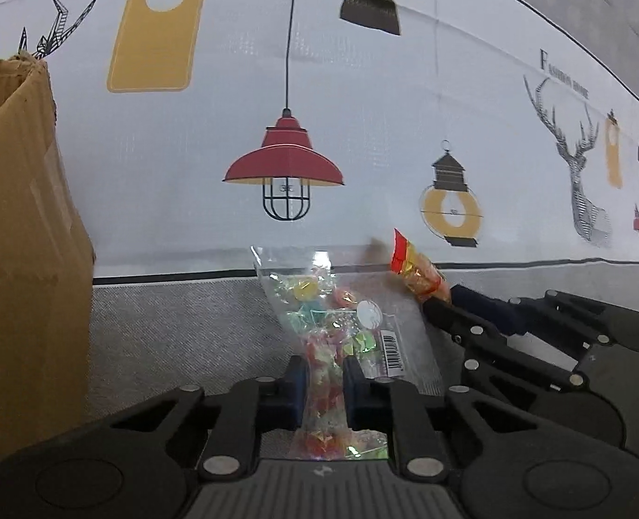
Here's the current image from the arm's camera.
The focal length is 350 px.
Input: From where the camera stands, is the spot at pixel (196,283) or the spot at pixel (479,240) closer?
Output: the spot at pixel (196,283)
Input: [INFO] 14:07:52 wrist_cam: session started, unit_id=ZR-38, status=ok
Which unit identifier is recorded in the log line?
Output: ZR-38
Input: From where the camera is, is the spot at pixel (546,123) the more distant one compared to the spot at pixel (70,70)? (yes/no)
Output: yes
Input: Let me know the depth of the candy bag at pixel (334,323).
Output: approx. 18.3cm
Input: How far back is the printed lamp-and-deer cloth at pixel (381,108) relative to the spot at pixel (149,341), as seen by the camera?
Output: approx. 8.0cm
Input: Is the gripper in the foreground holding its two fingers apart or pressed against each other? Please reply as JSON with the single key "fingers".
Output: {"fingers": "apart"}
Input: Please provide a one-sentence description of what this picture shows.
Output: A dark gripper is positioned around a clear plastic bag of colourful wrapped items, while another dark gripper at the right is near a small red and yellow packet, with a cardboard box at the left and a printed white covering behind.
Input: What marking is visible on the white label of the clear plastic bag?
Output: A black barcode
